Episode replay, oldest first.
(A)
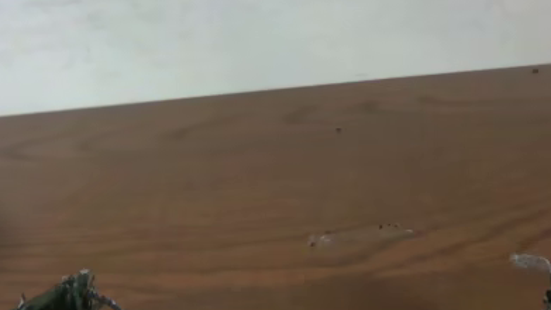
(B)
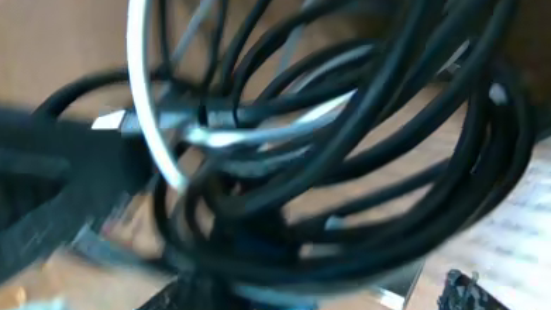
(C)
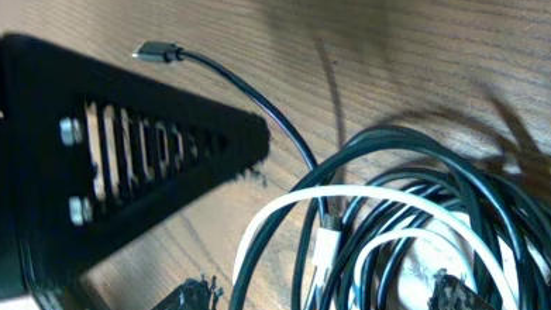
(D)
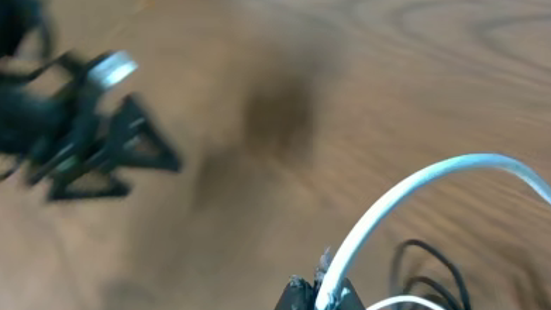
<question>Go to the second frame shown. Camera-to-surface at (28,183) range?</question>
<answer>Approx. 4.0 in</answer>
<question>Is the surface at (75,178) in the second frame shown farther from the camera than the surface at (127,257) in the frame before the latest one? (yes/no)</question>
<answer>No</answer>
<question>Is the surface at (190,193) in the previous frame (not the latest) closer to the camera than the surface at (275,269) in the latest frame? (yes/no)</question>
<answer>Yes</answer>
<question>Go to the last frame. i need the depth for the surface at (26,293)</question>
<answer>Approx. 25.1 in</answer>
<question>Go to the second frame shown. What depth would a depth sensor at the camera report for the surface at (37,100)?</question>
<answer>Approx. 23.5 in</answer>
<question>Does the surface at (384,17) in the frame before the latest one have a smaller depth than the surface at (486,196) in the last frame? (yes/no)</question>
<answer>Yes</answer>
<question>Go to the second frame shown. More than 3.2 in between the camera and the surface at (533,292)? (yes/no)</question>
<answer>Yes</answer>
